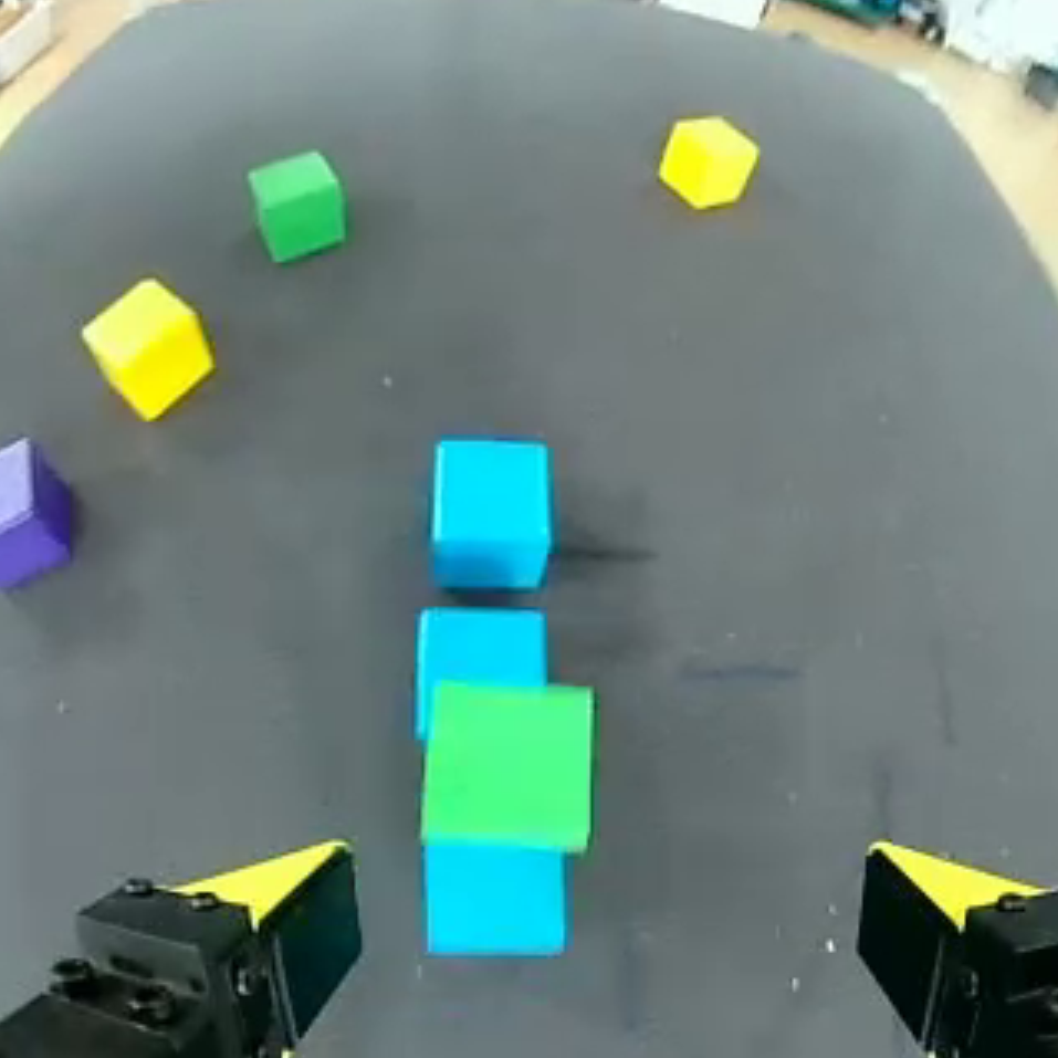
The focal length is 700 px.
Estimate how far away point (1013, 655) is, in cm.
23.6
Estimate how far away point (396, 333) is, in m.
0.224
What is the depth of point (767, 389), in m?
0.253
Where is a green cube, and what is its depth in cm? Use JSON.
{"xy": [505, 781], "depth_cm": 12.1}
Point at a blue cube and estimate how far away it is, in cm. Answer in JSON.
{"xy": [492, 519], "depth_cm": 17.4}
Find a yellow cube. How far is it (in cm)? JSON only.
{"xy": [144, 336], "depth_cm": 16.8}
